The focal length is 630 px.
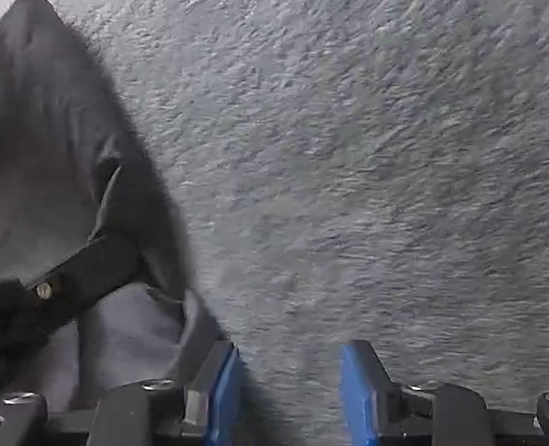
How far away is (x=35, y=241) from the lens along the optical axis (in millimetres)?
259

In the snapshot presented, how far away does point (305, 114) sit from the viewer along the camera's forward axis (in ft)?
0.540

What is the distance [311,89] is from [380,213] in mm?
38

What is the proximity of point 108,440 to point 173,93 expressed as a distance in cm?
14.9

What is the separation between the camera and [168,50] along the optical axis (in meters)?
0.209

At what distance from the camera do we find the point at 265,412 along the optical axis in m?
0.187

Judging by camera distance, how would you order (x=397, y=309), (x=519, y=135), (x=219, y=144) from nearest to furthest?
(x=519, y=135)
(x=397, y=309)
(x=219, y=144)

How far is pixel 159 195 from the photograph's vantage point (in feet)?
0.704

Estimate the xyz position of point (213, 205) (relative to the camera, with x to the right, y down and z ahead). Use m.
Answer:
(-0.019, -0.005, 0.196)

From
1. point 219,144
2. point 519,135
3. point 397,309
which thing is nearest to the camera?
point 519,135

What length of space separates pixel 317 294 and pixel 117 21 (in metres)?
0.140

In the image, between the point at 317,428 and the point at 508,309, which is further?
the point at 317,428

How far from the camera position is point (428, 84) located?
0.136 meters

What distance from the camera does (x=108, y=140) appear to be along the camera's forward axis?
0.221 m

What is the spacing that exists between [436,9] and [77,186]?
157 millimetres

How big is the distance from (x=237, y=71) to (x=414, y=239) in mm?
76

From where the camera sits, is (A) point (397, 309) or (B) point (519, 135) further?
(A) point (397, 309)

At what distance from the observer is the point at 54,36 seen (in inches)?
9.42

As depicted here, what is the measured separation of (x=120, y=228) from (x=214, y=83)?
0.203ft

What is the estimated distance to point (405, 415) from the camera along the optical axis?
0.313 feet

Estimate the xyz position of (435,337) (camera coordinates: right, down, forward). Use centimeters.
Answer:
(3.7, 2.7, 14.1)

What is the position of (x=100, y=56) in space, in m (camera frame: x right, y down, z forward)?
(-0.072, -0.068, 0.246)

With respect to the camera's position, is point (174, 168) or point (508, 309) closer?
point (508, 309)
